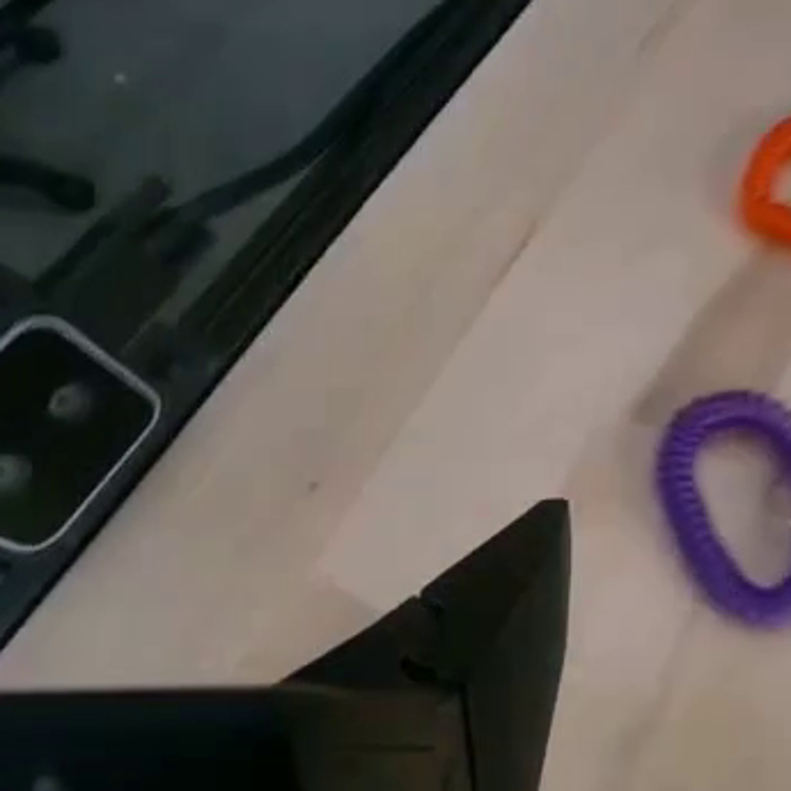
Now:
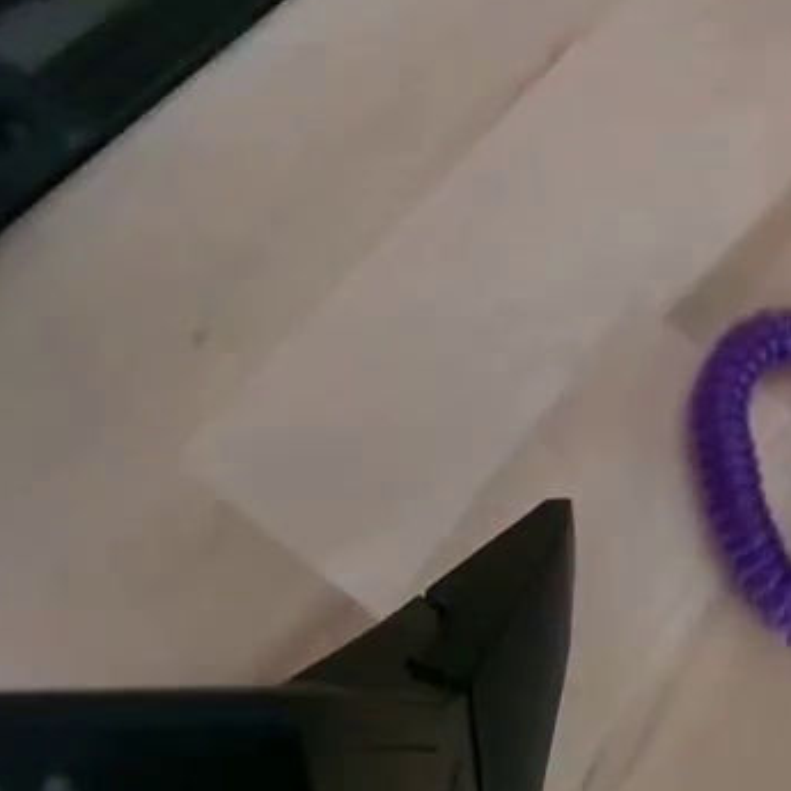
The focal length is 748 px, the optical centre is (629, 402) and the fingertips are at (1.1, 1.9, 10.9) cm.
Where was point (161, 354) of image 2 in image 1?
[289, 501]
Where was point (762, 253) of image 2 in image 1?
[691, 356]
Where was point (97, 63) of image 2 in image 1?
[216, 308]
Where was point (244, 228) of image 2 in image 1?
[331, 404]
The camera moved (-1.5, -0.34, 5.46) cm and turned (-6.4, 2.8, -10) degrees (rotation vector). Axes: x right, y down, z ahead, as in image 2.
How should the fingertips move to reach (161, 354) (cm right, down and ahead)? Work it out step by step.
Same point in image 1: (289, 501)
Lens distortion: small
Corrected for the turn = (289, 501) rotated by (6.4, -2.8, 10) degrees = (240, 354)
Disparity in x = 240 - 161 = 79 px
Pixels from centre = 240 - 629 = -389 px
Depth = (focal length * move right - pixels from centre * move ahead) / disparity = (748 * (-1.5) - (-389) * 5.46) / 79 = (-1122 - (-2123.94)) / 79 = 1001.94 / 79 = 12.7 cm
Right of the camera = (x - centre x) * depth / focal length = (161 - 629) * 12.7 / 748 = -7.9 cm
Down from the camera = (y - centre y) * depth / focal length = (354 - 402) * 12.7 / 748 = -0.8 cm
From the fingertips = (right, down, depth) - fingertips = (-7.9, -0.8, 12.7) - (1.1, 1.9, 10.9) = (-9.0, -2.7, 1.8) cm
Would the fingertips close on that exact spot? no
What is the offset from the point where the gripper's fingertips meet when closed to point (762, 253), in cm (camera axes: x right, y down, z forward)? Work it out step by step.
Same point in image 1: (691, 356)
Lens distortion: small
Corrected for the turn = (691, 356) rotated by (6.4, -2.8, 10) degrees = (669, 280)
Disparity in x = 669 - 762 = -93 px
Pixels from centre = 669 - 629 = 40 px
Depth = (focal length * move right - pixels from centre * move ahead) / disparity = (748 * (-1.5) - 40 * 5.46) / (-93) = (-1122 - 218.4) / (-93) = -1340.4 / (-93) = 14.4 cm
Right of the camera = (x - centre x) * depth / focal length = (762 - 629) * 14.4 / 748 = 2.6 cm
Down from the camera = (y - centre y) * depth / focal length = (253 - 402) * 14.4 / 748 = -2.9 cm
From the fingertips = (right, down, depth) - fingertips = (2.6, -2.9, 14.4) - (1.1, 1.9, 10.9) = (1.5, -4.8, 3.5) cm
Would the fingertips close on that exact spot? no
